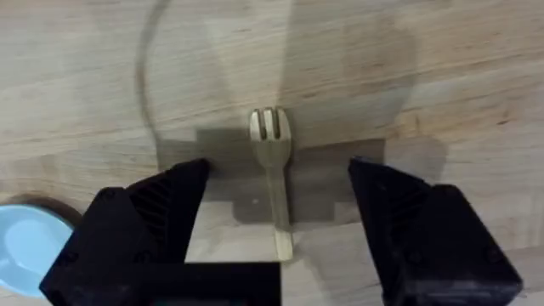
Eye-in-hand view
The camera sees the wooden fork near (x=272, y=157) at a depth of 7.8 in.
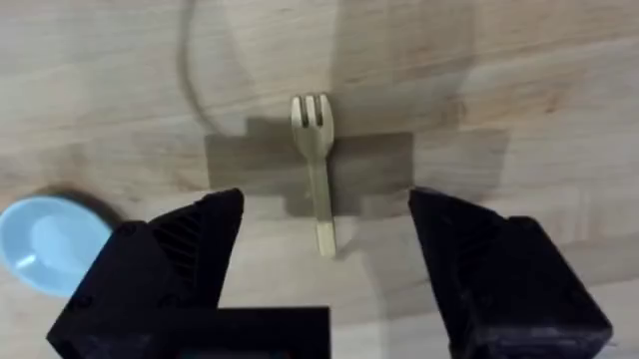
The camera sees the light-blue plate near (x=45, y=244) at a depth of 9.8 in.
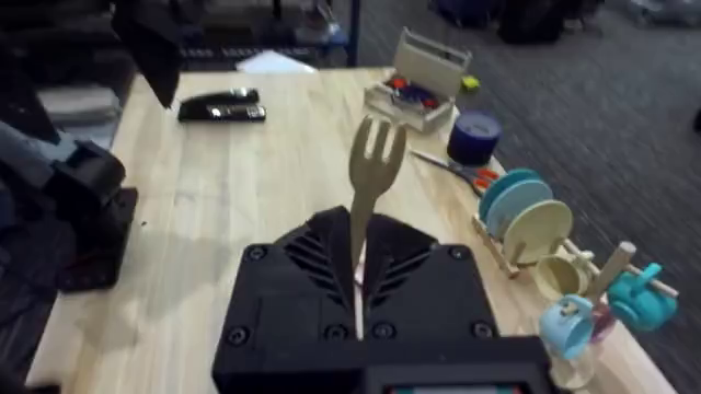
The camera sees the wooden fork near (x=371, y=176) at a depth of 7.8 in.
